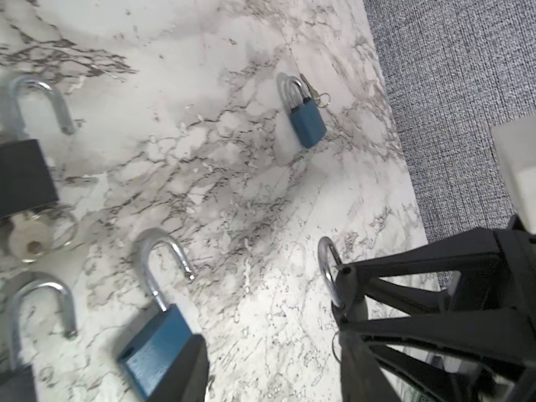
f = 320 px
Input: If the photo is rotated 180 degrees, on which side of the black padlock at (0, 177) does the blue padlock at (305, 111) appear, left or right?
Output: left
Input: Which way could the blue padlock at (305, 111) slide in the image and risk hitting the black padlock at (0, 177), right or left?
Output: left
Input: If the items were numbered upward starting from the bottom of the picture, which of the blue padlock at (305, 111) or the black padlock at (0, 177) gets the smaller number?
Output: the black padlock
Input: Would a camera move just long enough to touch the blue padlock at (305, 111) be too short to touch the black padlock at (0, 177)?
Output: no
Input: Moving at the same steady speed straight from the camera, which could the gripper reach last, the blue padlock at (305, 111) or the black padlock at (0, 177)?
Output: the blue padlock
